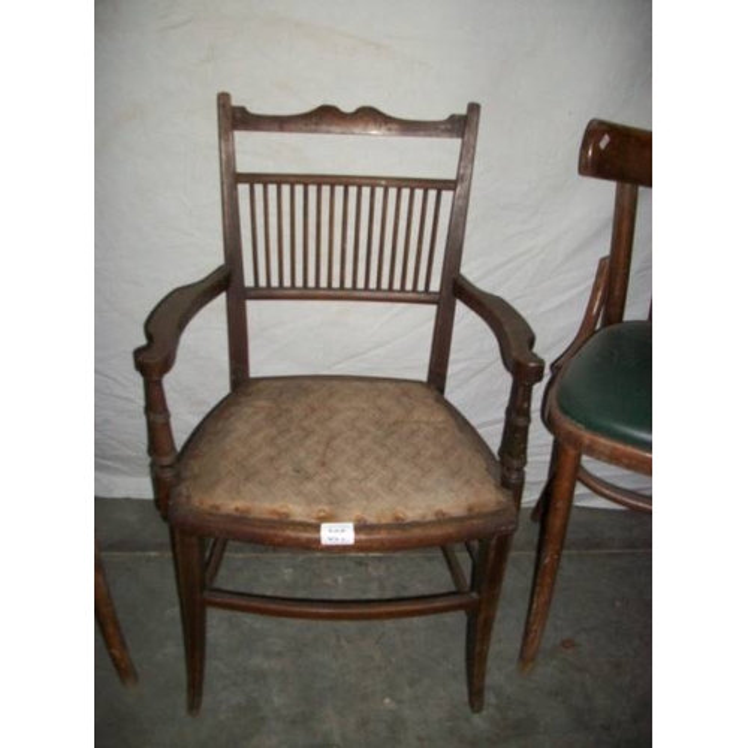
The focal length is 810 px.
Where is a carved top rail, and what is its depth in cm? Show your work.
Position in the image: (347, 121)
Opposite edges: (234, 118), (464, 127)
Size in pixels = √((464 - 234)² + (127 - 118)²) = 230 px
Real size ≈ 36.3 cm
Depth = focal length · real size / size in pixels = 810 · 36.3 / 230 = 127.8 cm
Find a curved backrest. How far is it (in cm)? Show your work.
Position in the image: (344, 222)
Opposite edges: (225, 219), (464, 225)
Size in pixels = √((464 - 225)² + (225 - 219)²) = 239 px
Real size ≈ 40.8 cm
Depth = focal length · real size / size in pixels = 810 · 40.8 / 239 = 138.3 cm
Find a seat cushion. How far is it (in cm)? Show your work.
Position in the image: (338, 455)
Opposite edges: (186, 449), (494, 458)
Size in pixels = √((494 - 186)² + (458 - 449)²) = 308 px
Real size ≈ 45.4 cm
Depth = focal length · real size / size in pixels = 810 · 45.4 / 308 = 119.4 cm
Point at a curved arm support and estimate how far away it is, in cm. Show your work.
Position in the image: (160, 364)
Opposite edges: (160, 513), (184, 286)
Size in pixels = √((184 - 160)² + (513 - 286)²) = 228 px
Real size ≈ 31.6 cm
Depth = focal length · real size / size in pixels = 810 · 31.6 / 228 = 112.3 cm
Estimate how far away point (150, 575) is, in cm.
157.8
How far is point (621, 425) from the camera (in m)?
1.127
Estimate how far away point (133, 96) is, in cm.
137.3
